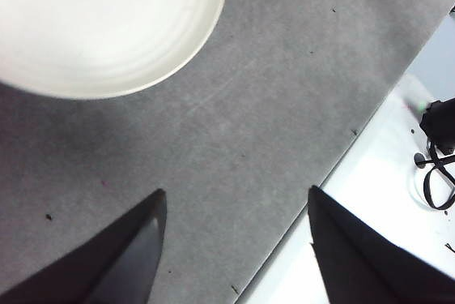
### how far left-right is the white plate at column 96, row 4 relative to the hand
Use millimetres. Leave out the unit. Positive means left.
107

### Should the gripper go up or down in the onboard camera view so it's aimed squarely at the white plate at column 96, row 4?
up

### Is the gripper going to be short of the white plate at column 96, row 4 even after moving 100 millimeters in the direction it points? (Y/N)
Y

